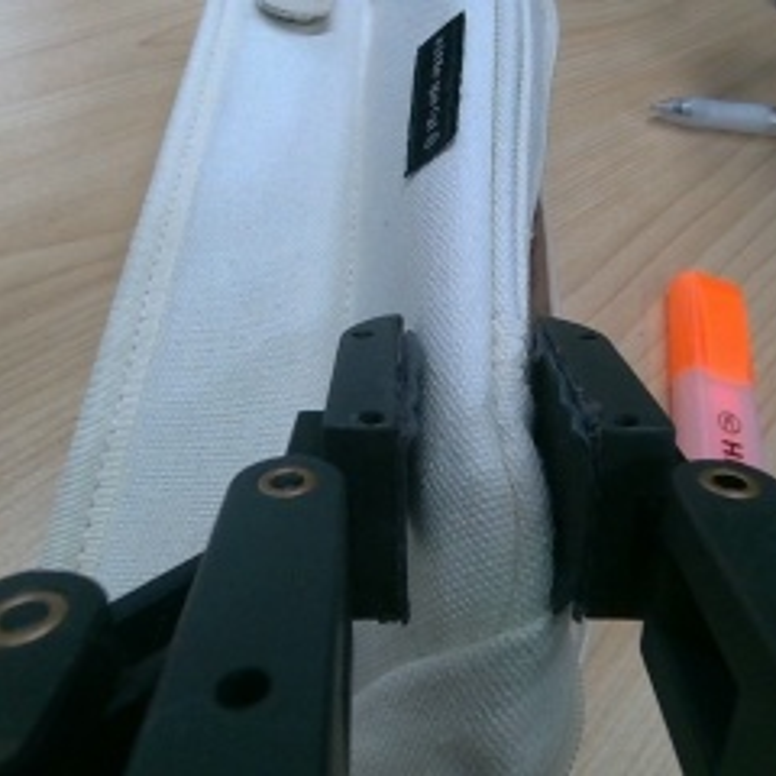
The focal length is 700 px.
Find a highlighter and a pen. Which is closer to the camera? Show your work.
Highlighter: at (706, 305), depth ≈ 22.0 cm
Pen: at (693, 111), depth ≈ 28.6 cm
Compare the depths: 22.0 < 28.6
Answer: highlighter
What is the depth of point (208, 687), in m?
0.051
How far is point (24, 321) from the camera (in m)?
0.175
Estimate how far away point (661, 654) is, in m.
0.078
